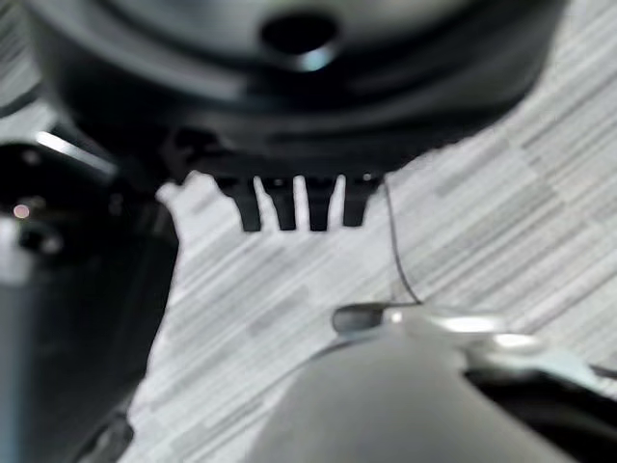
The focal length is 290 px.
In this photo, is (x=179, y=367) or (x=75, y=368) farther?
(x=179, y=367)

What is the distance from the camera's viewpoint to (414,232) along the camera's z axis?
664mm

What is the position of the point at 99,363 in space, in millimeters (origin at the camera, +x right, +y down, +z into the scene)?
(-48, 28, 68)

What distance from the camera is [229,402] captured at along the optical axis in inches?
28.87

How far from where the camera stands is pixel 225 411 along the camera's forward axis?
0.734 meters

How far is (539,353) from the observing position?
0.097 meters

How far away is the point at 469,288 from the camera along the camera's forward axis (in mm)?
631

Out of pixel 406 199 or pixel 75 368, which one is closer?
pixel 75 368

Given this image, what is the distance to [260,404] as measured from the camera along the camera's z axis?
714 millimetres

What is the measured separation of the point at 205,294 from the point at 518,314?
2.367 feet

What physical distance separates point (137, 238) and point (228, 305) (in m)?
0.725

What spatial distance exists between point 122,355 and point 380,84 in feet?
0.274

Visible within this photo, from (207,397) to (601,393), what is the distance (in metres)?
0.828

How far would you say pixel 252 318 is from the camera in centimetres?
73.5

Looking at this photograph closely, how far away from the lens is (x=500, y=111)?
60 millimetres

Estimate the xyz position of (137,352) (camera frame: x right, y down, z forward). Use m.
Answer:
(-0.044, 0.029, 0.075)

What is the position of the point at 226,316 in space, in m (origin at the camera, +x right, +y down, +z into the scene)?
(-0.210, 0.196, 0.752)

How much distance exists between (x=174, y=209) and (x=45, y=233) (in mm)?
807

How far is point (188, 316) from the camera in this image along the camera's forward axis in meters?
0.774

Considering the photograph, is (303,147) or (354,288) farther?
(354,288)

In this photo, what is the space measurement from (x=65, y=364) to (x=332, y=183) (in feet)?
0.295
